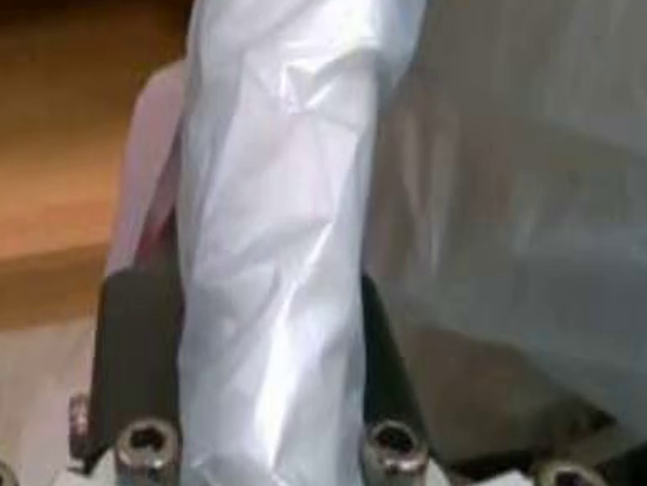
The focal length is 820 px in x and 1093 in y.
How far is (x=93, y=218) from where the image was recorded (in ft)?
1.675

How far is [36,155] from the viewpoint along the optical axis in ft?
1.752

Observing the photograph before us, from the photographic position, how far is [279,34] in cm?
11.6

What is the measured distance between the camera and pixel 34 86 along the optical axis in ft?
1.877

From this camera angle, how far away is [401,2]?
0.121 m

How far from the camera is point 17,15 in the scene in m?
0.613

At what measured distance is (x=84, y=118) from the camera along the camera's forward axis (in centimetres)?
55.9
